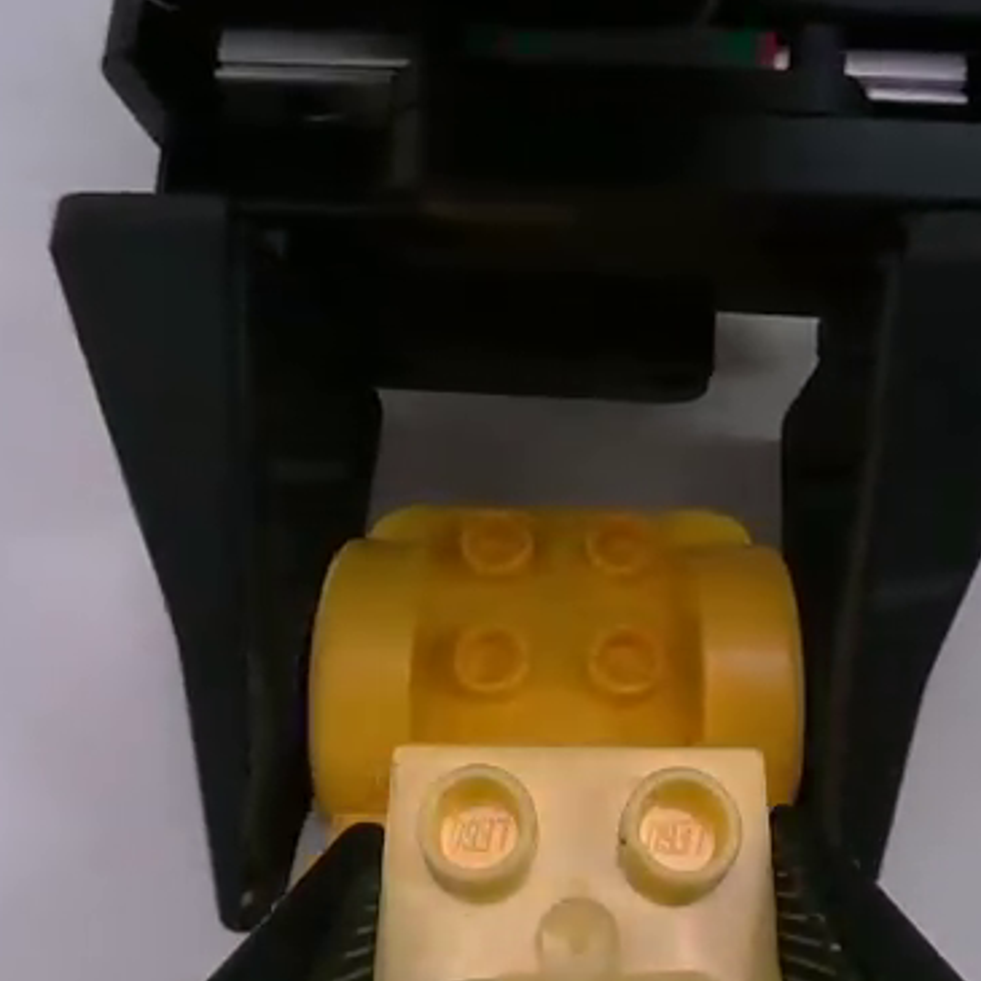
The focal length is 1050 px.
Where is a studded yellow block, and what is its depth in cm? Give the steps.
Pixel: (614, 630)
Edge pixels: (311, 671), (799, 644)
Size in pixels = √((799 - 311)² + (671 - 644)²) = 489 px
True size ≈ 5.6 cm
Depth = focal length × true size / size in pixels = 1050 × 5.6 / 489 = 12.0 cm
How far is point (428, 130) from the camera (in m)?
0.101
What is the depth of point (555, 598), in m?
0.129
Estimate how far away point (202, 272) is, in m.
0.102
